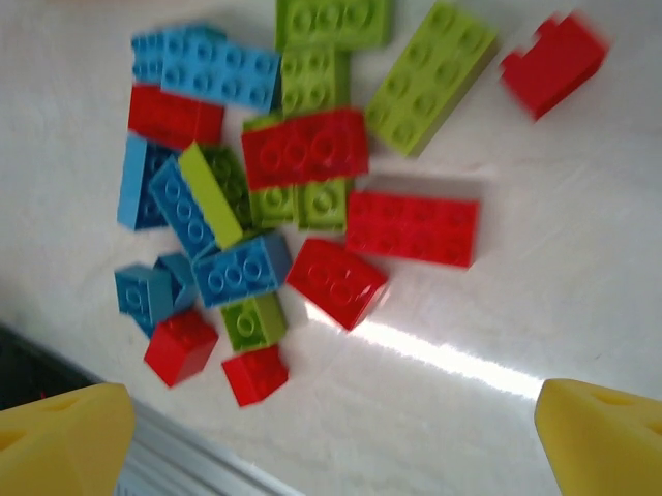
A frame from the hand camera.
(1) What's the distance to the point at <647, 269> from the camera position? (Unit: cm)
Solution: That's 17.1cm.
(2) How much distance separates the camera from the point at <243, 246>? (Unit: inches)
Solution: It's 9.7in away.
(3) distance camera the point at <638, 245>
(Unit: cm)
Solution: I'd say 17.1cm.
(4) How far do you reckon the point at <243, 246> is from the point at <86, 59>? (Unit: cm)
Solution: I get 22.0cm.
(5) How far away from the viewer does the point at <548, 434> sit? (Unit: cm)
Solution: Close to 8.9cm.
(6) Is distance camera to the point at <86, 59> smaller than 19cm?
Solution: no
